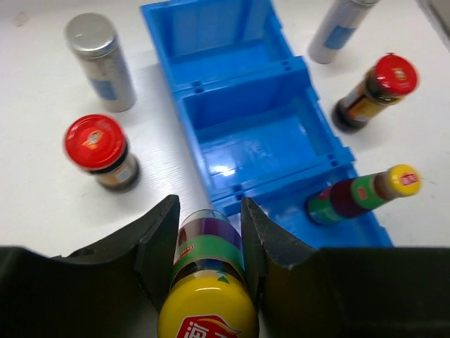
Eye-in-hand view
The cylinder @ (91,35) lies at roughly 0.329 m from the camera.
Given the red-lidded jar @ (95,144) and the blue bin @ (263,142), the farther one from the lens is the blue bin.
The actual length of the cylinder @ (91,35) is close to 0.152 m.
